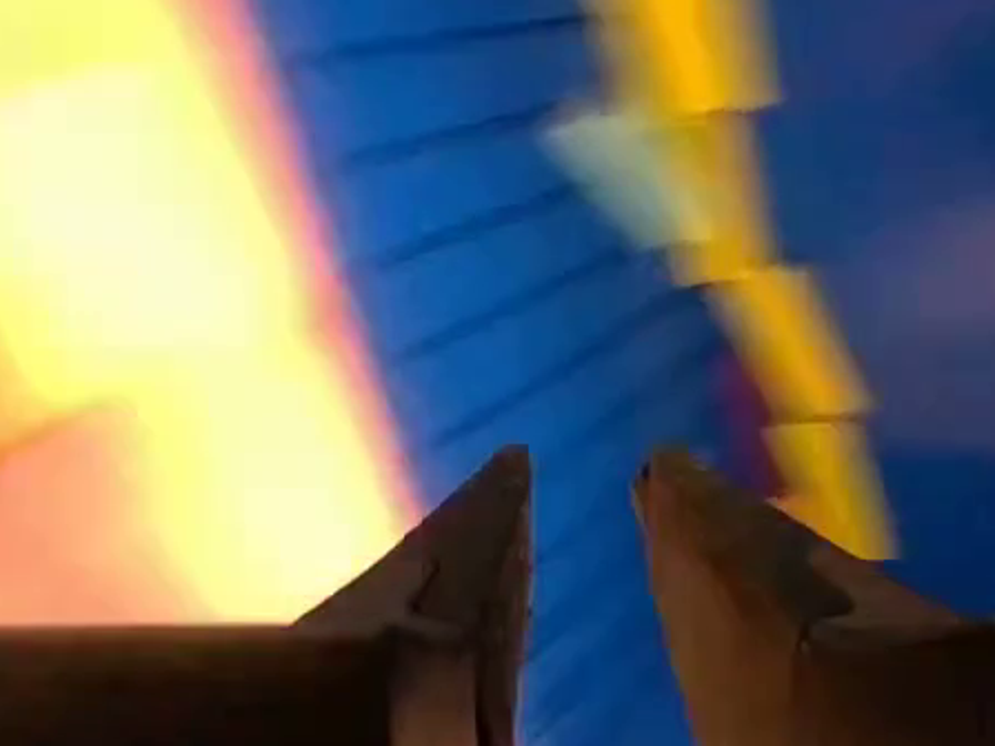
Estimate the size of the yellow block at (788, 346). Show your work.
True span ≈ 7.9 cm
Edge pixels: (752, 272), (824, 417)
Span in pixels = √((824 - 752)² + (417 - 272)²) = 162 px
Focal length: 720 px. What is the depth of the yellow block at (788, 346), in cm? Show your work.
Distance from the camera = focal length × true span / span in pixels = 720 × 7.9 / 162 = 35.1 cm
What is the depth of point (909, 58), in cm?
26.4
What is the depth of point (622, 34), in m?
0.319
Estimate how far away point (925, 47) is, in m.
0.259
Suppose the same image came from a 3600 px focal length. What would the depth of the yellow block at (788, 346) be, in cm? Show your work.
Distance from the camera = focal length × true span / span in pixels = 3600 × 7.9 / 162 = 175.6 cm
